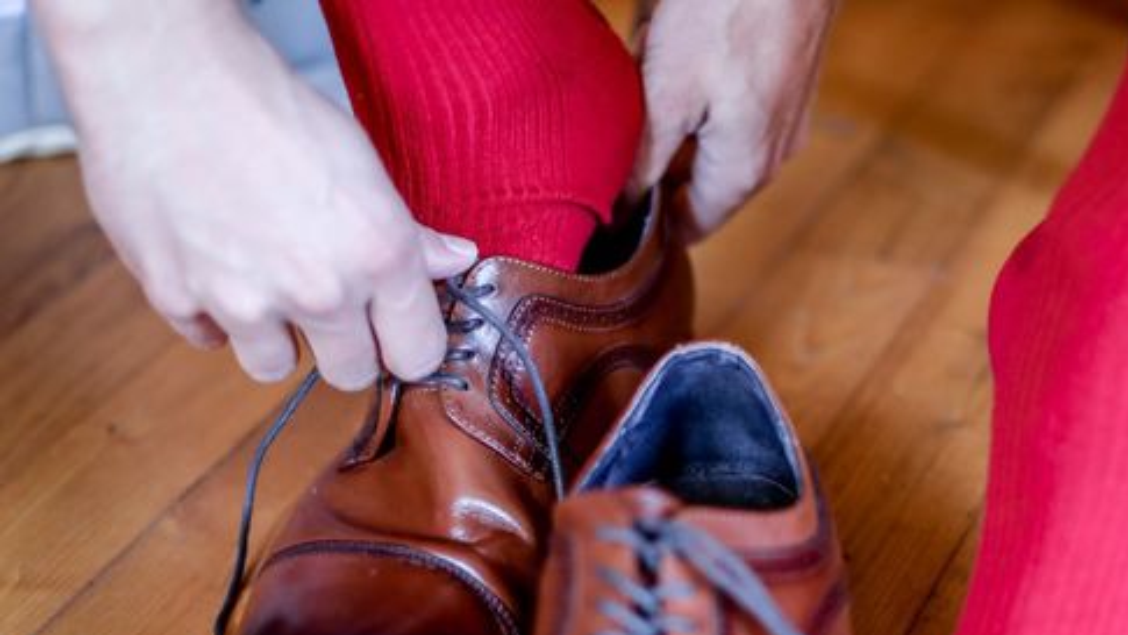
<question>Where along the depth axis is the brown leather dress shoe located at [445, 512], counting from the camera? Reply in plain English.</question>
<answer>Approximately 84.3 centimeters.</answer>
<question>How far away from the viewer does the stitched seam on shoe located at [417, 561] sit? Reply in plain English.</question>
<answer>It's 83.1 centimeters away.</answer>
